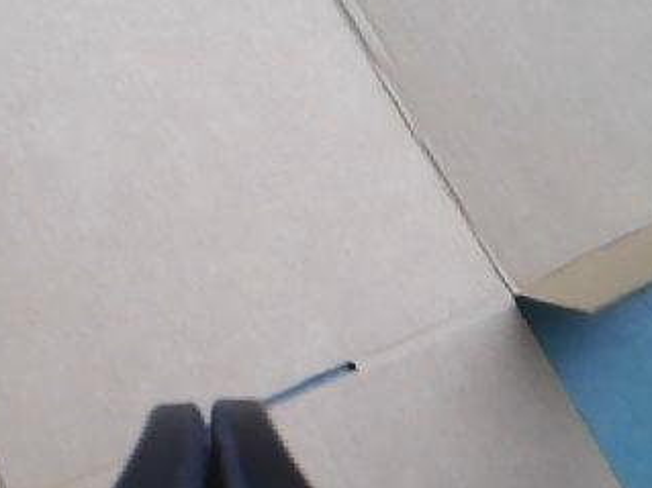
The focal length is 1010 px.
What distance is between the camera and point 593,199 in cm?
37.2

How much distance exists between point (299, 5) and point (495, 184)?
9.7cm

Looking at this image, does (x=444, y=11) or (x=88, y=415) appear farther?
(x=444, y=11)

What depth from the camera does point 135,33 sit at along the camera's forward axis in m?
0.357

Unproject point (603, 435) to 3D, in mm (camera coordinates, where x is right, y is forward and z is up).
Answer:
(88, 343, -61)

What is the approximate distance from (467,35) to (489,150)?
48 millimetres

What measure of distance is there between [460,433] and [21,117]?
179 millimetres

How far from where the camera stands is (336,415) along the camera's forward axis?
1.060ft

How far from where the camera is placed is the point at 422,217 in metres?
0.355

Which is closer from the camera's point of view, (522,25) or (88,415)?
(88,415)

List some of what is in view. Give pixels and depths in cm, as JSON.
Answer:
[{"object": "box", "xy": [125, 78], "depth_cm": 35.0}]

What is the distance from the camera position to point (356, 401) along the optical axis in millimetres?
326

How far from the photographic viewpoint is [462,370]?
0.338 m

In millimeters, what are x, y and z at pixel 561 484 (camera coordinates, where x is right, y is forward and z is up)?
(72, 331, -75)

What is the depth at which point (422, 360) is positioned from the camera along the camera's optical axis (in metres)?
0.336

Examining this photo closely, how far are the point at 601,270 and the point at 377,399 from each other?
8.2 centimetres

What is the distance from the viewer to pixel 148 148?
1.122ft
